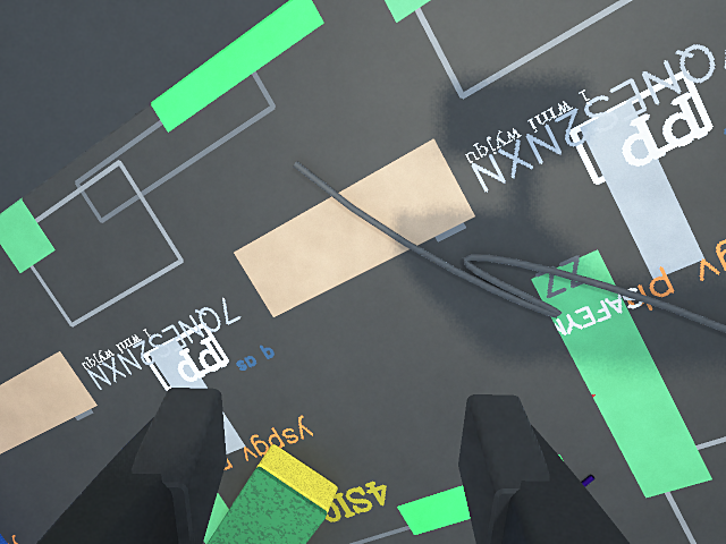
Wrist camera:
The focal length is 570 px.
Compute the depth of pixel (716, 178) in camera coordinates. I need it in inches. 13.8
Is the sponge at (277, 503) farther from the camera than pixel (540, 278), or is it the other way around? sponge at (277, 503)
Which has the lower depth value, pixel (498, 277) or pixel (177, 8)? pixel (498, 277)
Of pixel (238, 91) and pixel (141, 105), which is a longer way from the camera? pixel (141, 105)
